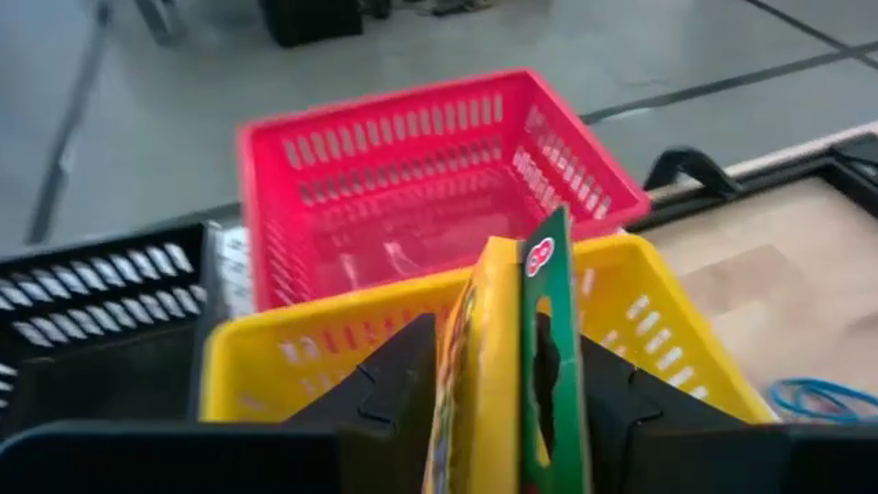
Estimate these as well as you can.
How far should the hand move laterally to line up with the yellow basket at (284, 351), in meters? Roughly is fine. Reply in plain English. Seen from the wrist camera, the yellow basket at (284, 351) is offset from the fingertips by 0.06 meters to the left.
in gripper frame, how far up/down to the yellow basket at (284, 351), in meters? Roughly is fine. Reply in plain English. The up/down offset of the yellow basket at (284, 351) from the tool axis, in the gripper's frame, is 0.03 meters down.
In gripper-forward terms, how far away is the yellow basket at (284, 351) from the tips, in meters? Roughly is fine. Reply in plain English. For the fingertips to be even with the yellow basket at (284, 351), the arm must advance 0.03 meters.
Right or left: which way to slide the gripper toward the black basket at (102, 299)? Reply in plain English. Measured against the claw, the black basket at (102, 299) lies left.
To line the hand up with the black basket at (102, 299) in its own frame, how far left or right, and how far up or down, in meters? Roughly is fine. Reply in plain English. In the end effector's frame, pointing the fingers straight at the black basket at (102, 299) calls for a shift of 0.17 meters to the left and 0.03 meters down.
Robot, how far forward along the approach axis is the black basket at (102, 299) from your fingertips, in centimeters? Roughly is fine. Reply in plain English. Along where the gripper points, the separation between its tips and the black basket at (102, 299) is 8 centimeters.
